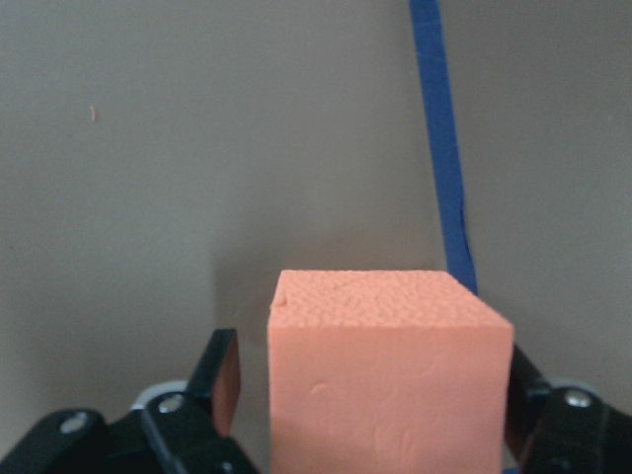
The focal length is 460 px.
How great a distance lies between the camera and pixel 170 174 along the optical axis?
16.1 centimetres

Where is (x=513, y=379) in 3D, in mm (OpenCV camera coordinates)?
(51, 38, 123)

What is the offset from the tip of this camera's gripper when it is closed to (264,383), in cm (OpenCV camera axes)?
(-3.4, 1.7, 1.5)

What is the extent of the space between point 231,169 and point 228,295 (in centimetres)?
4.6

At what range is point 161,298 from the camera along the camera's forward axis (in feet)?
0.549

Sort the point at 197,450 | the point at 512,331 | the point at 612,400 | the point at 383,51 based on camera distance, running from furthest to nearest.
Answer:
the point at 612,400
the point at 383,51
the point at 512,331
the point at 197,450

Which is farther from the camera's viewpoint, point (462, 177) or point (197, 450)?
point (462, 177)

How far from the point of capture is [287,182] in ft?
0.535

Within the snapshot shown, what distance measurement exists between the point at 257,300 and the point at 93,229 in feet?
0.206

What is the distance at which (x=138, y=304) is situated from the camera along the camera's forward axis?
167mm

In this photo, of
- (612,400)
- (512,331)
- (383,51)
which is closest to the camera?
(512,331)

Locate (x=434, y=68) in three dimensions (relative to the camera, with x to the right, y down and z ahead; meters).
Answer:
(0.038, -0.058, 0.160)

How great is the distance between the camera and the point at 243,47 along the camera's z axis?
15.6 cm

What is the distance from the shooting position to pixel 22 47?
15.3 cm

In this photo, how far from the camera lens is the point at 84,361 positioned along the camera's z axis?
0.556 ft

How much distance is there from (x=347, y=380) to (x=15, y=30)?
15.5 cm

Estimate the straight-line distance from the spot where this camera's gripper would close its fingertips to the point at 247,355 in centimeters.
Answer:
4.2

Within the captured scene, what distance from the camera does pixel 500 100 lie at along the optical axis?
16.2 cm

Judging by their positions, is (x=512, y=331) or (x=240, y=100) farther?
(x=240, y=100)

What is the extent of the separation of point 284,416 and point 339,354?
0.066 feet

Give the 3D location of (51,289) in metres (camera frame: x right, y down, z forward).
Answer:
(-0.098, 0.019, 0.165)

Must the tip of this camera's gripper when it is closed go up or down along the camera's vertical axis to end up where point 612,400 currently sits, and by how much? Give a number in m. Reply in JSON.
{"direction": "down", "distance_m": 0.026}

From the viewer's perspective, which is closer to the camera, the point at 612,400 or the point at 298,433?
the point at 298,433

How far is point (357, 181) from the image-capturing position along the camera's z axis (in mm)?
164

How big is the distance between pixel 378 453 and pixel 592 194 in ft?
0.403

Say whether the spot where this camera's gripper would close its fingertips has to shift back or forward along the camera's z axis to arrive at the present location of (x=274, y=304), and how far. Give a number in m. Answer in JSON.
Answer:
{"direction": "back", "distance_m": 0.036}

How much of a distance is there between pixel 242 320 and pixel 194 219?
0.041 metres
